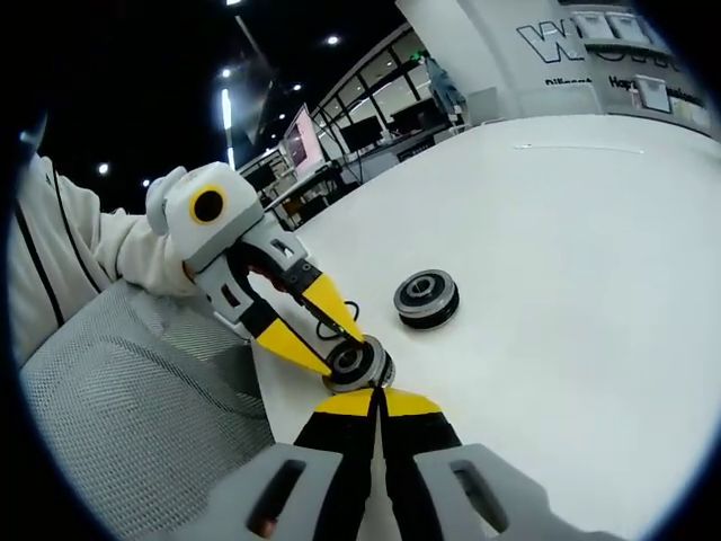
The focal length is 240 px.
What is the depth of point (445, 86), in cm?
175.8
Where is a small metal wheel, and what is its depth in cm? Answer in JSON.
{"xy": [426, 299], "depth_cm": 14.3}
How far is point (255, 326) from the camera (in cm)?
13.2
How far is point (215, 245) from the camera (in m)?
0.151
